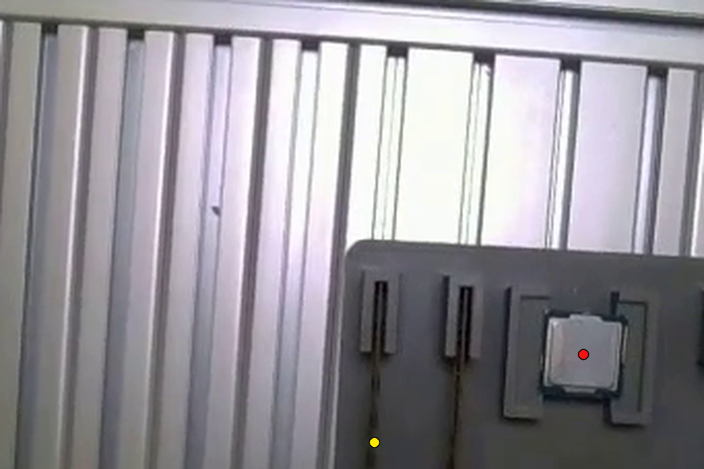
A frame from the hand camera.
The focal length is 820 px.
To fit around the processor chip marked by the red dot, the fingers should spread 0.033 m.
